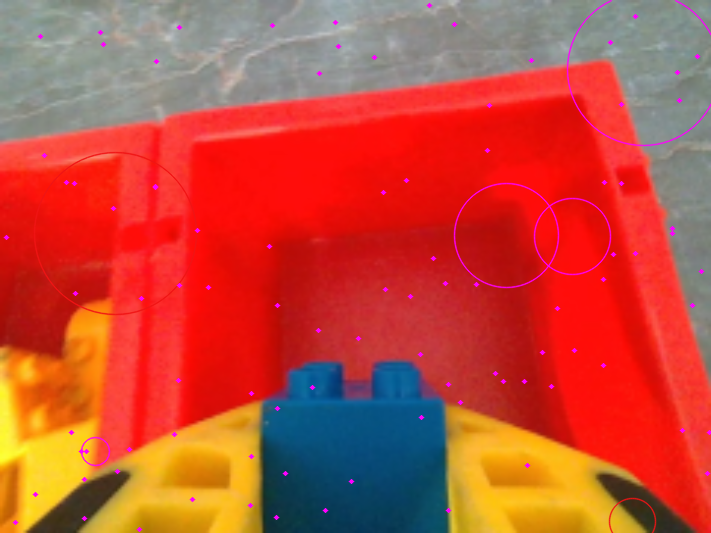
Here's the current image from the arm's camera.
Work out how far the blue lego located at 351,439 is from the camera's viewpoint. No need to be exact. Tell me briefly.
It's about 3 in away.
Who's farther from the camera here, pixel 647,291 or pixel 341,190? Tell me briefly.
Pixel 341,190 is further.
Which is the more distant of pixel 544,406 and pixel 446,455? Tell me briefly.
Pixel 544,406 is further away.
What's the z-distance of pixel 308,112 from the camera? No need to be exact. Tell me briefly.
Estimated at 5 in.
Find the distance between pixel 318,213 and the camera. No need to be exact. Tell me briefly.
Around 6 in.
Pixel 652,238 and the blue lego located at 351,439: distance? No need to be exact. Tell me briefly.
Roughly 3 in.
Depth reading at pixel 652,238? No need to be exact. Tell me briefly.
The camera is 4 in from pixel 652,238.
